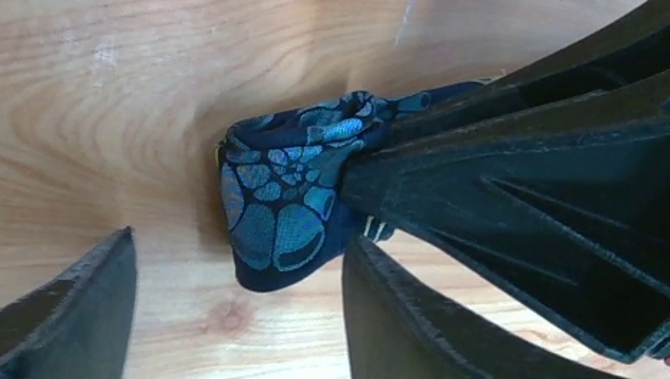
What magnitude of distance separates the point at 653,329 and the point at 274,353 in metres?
0.103

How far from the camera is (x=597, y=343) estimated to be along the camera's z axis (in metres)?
0.158

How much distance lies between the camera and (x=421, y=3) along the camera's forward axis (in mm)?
188

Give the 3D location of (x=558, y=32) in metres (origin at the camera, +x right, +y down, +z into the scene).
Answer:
(0.080, -0.057, 0.236)

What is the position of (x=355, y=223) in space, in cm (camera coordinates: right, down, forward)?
(0.5, 0.9, 17.2)

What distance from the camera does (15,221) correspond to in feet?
0.427

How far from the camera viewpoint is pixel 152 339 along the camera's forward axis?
0.164 metres

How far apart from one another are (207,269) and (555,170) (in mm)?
91

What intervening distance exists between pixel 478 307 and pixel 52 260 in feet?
0.576

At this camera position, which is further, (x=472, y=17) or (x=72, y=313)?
(x=472, y=17)

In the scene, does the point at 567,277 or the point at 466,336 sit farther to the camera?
the point at 567,277

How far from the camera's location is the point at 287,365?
7.90 inches

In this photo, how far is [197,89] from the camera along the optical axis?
0.149m

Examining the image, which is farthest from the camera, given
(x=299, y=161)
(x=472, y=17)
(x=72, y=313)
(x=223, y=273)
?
(x=472, y=17)

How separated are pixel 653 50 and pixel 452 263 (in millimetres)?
112

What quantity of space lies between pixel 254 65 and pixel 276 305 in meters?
0.074

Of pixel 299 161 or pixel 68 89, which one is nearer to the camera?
pixel 68 89

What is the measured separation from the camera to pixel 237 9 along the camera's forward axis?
0.490 ft

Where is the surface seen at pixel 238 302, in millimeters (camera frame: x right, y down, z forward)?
(-28, 33, 180)

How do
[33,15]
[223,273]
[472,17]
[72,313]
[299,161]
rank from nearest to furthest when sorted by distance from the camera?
[72,313] → [33,15] → [299,161] → [223,273] → [472,17]

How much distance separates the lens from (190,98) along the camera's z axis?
14.9 centimetres

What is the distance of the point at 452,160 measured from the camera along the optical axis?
152 mm

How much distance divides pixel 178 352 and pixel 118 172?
2.28 inches
